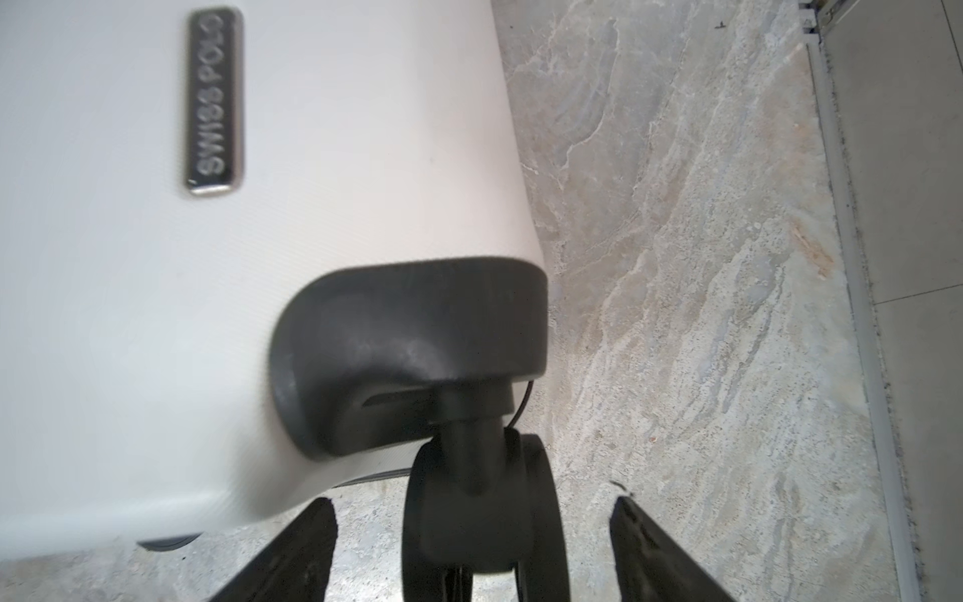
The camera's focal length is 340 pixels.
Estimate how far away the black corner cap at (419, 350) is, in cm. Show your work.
Real size ~ 6.9 cm
Edges: (270, 375), (546, 329)
Size in the image = sqrt((546 - 270)**2 + (375 - 329)**2) = 280 px
Depth = focal length * real size / size in the image = 340 * 6.9 / 280 = 8.4 cm
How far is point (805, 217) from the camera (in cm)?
30.7
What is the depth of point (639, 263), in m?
0.302
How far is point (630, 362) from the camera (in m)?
0.287
